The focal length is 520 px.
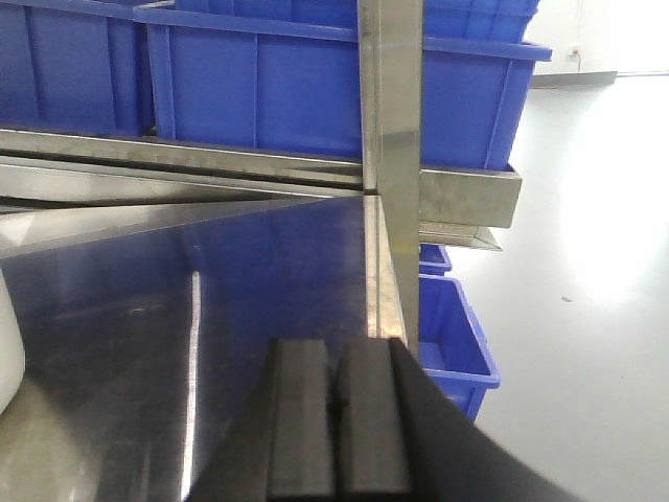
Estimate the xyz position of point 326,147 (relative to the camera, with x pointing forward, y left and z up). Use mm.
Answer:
(633, 9, 106)

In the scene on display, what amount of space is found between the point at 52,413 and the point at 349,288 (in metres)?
0.21

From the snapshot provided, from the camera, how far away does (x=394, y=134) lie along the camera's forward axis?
559 mm

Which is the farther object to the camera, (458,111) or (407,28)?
(458,111)

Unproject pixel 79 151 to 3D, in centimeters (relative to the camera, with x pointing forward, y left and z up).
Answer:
(61.6, 30.0, 9.9)

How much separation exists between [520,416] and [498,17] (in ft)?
2.71

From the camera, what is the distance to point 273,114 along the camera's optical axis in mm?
615

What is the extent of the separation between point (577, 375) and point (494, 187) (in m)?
0.73

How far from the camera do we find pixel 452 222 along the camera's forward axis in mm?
666

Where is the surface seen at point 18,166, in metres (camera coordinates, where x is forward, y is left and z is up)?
(0.608, 0.368, 0.079)

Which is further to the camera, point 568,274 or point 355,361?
point 568,274

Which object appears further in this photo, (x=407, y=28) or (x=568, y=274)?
(x=568, y=274)

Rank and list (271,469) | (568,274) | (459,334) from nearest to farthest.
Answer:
(271,469)
(459,334)
(568,274)

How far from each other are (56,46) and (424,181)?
1.500 feet

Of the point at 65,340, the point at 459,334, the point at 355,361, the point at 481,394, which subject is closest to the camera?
the point at 355,361

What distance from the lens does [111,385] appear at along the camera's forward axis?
1.010ft

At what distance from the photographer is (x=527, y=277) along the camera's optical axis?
1547 millimetres

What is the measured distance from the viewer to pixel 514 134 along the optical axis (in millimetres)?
646

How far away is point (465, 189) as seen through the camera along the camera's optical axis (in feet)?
2.11

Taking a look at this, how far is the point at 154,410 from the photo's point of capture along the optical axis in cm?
29.1

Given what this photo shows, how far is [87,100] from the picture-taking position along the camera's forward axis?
62.1 centimetres

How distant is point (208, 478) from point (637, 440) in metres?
1.19

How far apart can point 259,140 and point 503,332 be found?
926mm
